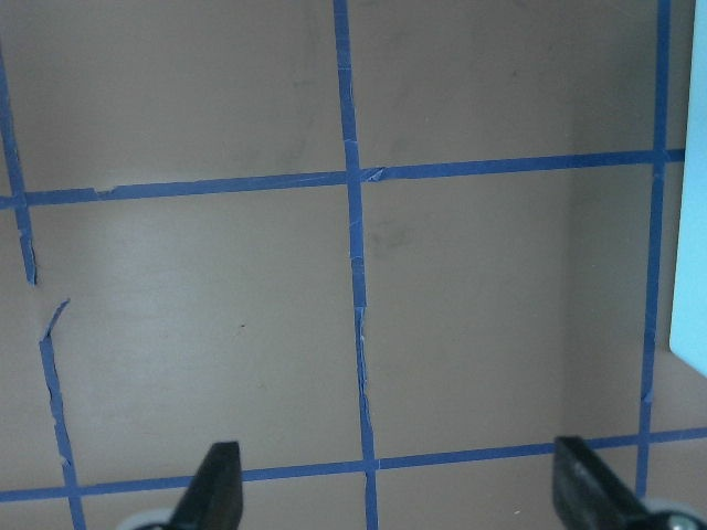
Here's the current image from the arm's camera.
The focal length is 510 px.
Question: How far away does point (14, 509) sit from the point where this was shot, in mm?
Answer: It's 429 millimeters away.

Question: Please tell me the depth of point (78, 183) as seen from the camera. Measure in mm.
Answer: Approximately 378 millimeters.

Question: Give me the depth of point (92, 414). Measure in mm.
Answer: Estimated at 415 millimeters.

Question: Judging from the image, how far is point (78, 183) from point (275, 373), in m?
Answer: I'd say 0.207 meters.

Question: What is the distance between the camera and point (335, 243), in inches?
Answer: Depth: 15.7 inches.

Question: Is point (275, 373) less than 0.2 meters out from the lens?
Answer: No.

